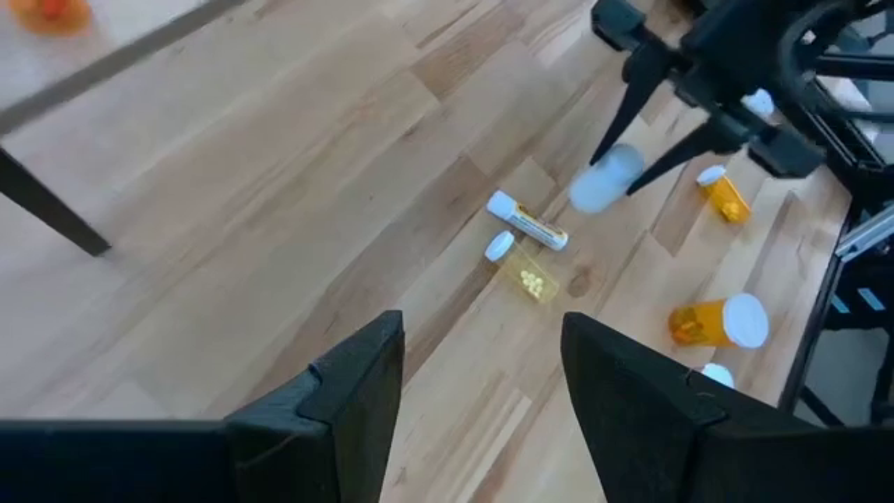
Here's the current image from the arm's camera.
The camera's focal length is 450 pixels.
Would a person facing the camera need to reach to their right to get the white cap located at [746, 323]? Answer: No
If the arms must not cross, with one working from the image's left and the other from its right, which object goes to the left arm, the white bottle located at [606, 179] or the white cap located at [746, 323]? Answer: The white bottle
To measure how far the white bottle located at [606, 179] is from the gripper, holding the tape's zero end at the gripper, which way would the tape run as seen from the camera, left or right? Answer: Right
